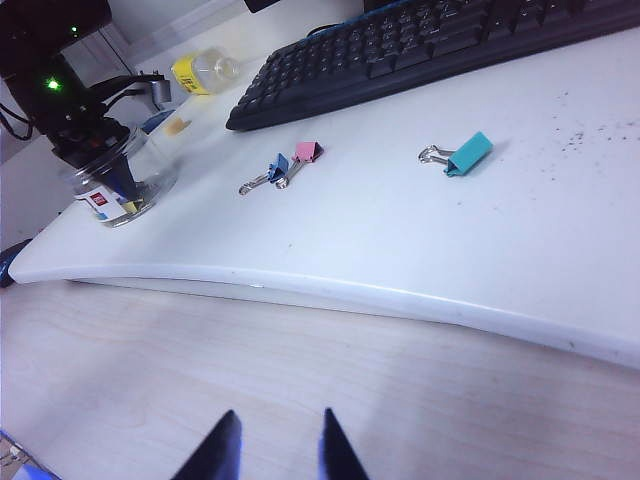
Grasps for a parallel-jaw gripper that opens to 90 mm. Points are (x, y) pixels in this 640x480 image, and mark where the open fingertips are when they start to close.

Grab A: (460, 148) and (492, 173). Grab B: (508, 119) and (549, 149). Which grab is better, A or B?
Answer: A

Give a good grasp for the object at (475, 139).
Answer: [[441, 181], [502, 142]]

